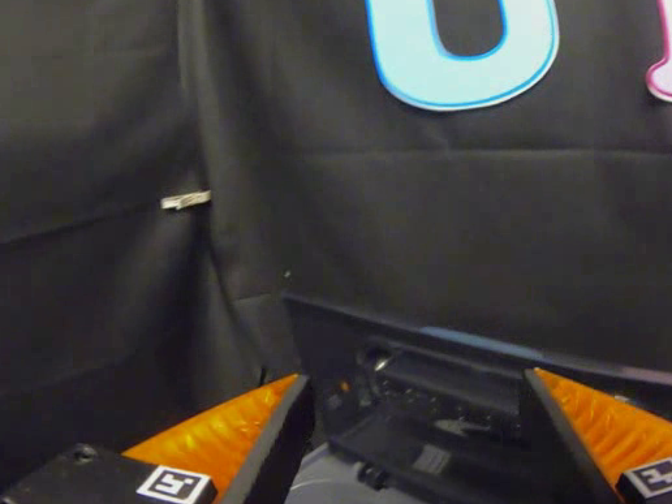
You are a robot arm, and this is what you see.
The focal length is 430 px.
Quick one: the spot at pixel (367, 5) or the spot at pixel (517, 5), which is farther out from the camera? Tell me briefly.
That's the spot at pixel (367, 5).

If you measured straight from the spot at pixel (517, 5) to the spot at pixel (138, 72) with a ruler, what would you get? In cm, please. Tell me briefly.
Looks like 79 centimetres.

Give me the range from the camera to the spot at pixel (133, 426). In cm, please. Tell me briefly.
I'd say 91 centimetres.

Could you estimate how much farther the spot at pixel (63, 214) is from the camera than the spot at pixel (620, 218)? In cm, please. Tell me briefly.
About 31 centimetres.

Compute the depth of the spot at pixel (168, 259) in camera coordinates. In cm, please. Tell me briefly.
Somewhere near 93 centimetres.

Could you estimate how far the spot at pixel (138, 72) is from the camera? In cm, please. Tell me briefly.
That's 81 centimetres.

